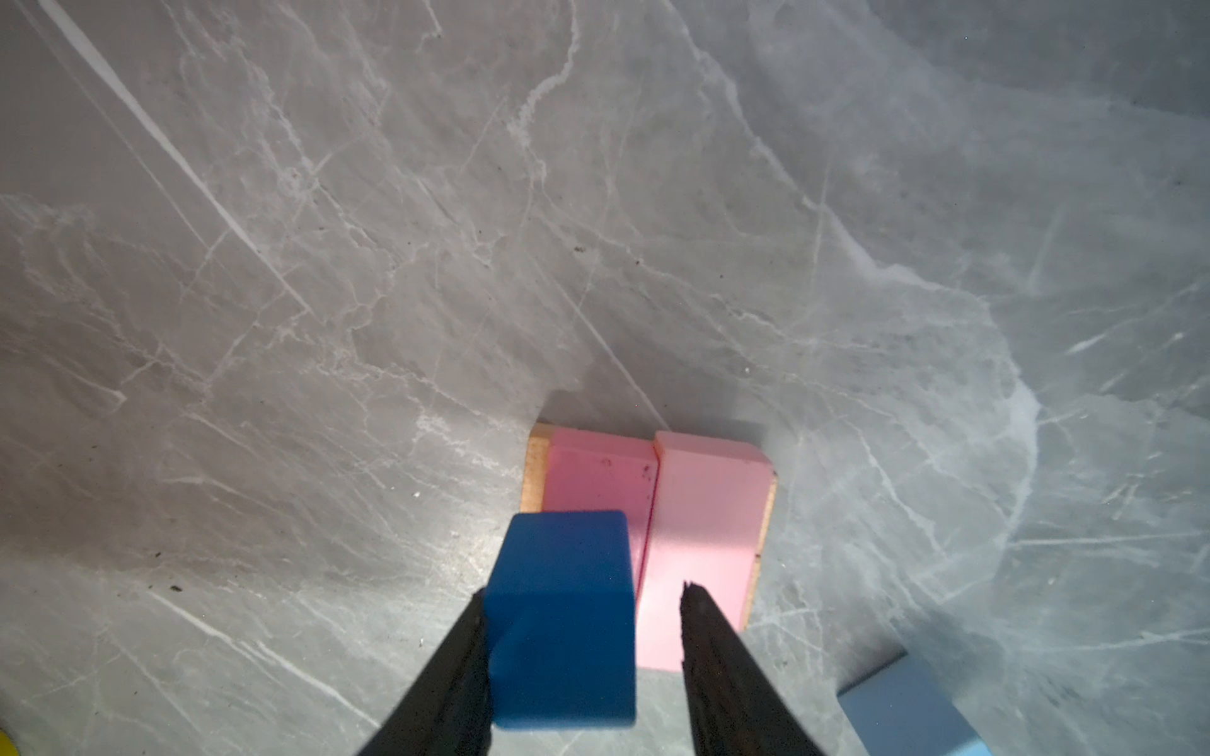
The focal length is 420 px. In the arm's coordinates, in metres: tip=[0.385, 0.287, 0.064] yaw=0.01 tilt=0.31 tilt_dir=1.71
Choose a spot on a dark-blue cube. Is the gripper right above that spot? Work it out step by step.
Dark-blue cube: at (563, 608)
Spot straight below the gripper: (586, 609)
Offset right in the picture ≈ -0.004 m
Offset up in the picture ≈ 0.009 m
Picture right, in the arm's axes = (cos(yaw), sin(yaw)) = (cos(0.01), sin(0.01)) = (1.000, 0.010)
Picture up, in the arm's axes = (-sin(yaw), cos(yaw)) = (-0.010, 1.000)
Move = offset right × picture right + offset up × picture up = -0.004 × (1.000, 0.010) + 0.009 × (-0.010, 1.000) = (-0.004, 0.009) m
New position = tip + move = (0.385, 0.287) + (-0.004, 0.009) = (0.381, 0.296) m
Distance to move = √((-0.004)² + 0.009²) = 0.010 m
Lined up (within 0.02 m)? 0.010 < 0.02, so yes
